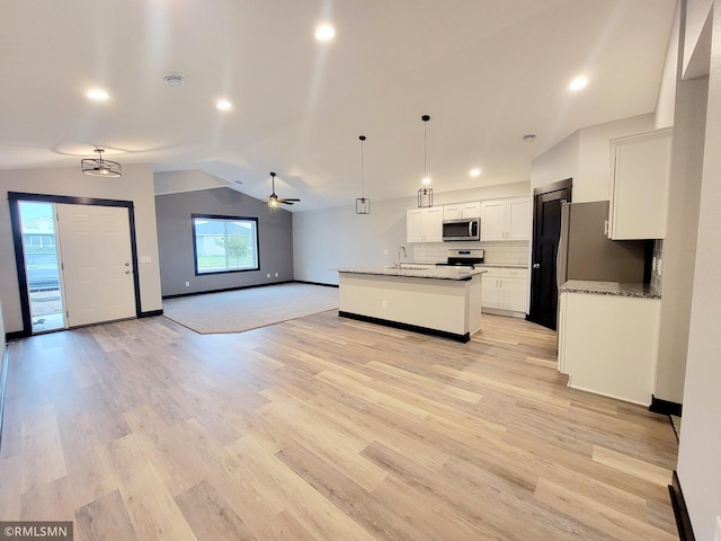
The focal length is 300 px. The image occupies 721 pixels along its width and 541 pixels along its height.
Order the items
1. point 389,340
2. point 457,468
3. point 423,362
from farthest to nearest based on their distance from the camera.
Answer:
point 389,340
point 423,362
point 457,468

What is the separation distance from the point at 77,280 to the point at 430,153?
6.20m

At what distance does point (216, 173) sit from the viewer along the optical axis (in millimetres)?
7223

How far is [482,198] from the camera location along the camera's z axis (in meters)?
6.07

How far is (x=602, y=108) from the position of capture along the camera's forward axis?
11.2 feet

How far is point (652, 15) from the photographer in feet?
7.29

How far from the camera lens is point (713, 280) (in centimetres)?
119

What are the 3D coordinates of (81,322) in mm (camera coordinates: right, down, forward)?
(-4647, 873, 4984)

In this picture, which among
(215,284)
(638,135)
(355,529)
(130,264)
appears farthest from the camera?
(215,284)

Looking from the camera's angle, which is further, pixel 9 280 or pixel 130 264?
pixel 130 264

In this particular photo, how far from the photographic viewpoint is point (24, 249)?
4.45 meters

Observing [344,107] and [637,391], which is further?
[344,107]

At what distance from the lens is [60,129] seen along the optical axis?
316 centimetres

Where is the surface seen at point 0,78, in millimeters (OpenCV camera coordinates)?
(-2609, -1392, 2168)

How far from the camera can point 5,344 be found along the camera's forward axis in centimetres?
361

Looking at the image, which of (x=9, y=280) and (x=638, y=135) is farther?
(x=9, y=280)

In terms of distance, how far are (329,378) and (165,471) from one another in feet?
4.80

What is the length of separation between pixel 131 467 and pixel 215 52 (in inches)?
117

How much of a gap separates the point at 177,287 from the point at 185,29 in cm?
700

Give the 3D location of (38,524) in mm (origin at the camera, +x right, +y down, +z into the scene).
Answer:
(-1559, 1231, 1449)

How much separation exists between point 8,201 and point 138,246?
1.63m

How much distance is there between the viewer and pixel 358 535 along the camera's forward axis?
136cm

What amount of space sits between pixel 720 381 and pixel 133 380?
13.5 ft
